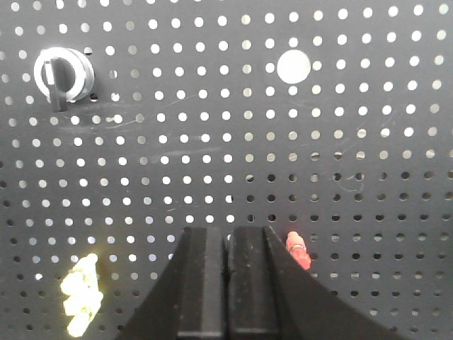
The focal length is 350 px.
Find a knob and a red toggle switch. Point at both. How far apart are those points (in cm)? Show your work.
Knob: pixel (62, 73), depth: about 25.0 cm
Red toggle switch: pixel (298, 250), depth: about 25.2 cm
Offset across the image: about 21.0 cm
Depth offset = 25.2 - 25.0 = 0.2 cm
Total distance = sqrt(offset across the image^2 + depth offset^2) = sqrt(21.0^2 + 0.2^2) = 21.0 cm
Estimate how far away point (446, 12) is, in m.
0.24
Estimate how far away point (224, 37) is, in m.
0.25
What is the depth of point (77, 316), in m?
0.27
